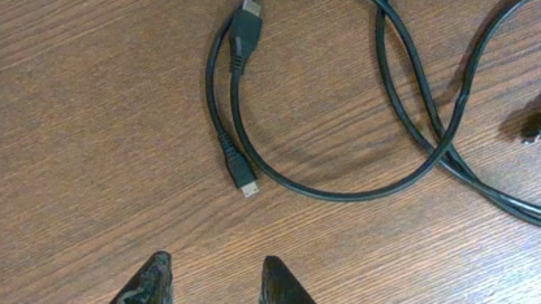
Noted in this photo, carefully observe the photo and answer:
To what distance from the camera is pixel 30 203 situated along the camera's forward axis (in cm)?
28.1

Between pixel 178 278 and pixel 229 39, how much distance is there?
0.168m

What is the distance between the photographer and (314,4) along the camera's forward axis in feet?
0.985

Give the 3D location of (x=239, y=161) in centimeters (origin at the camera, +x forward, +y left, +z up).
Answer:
(28.3, 2.1, -0.6)

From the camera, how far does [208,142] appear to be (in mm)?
290

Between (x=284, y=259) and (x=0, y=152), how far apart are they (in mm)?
213

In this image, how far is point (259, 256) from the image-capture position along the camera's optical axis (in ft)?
0.937

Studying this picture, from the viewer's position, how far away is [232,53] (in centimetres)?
29.1

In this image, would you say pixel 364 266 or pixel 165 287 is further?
pixel 364 266

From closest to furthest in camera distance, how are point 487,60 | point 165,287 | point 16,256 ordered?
point 165,287
point 16,256
point 487,60

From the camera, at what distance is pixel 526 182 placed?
0.297 meters

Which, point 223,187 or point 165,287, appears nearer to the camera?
point 165,287

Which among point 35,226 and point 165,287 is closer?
point 165,287

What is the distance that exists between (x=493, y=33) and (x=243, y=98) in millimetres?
177

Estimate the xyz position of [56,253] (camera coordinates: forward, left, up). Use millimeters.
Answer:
(279, 147, -70)

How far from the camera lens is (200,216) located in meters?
0.286

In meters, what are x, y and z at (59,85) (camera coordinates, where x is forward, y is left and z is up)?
(0.288, 0.153, 0.048)

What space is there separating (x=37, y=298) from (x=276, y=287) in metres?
0.265

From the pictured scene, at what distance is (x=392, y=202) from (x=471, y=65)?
0.354ft

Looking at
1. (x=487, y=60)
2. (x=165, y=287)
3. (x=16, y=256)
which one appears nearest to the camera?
(x=165, y=287)

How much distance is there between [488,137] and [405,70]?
0.070m

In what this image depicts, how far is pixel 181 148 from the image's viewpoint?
0.947 ft

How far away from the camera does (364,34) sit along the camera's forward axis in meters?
0.300
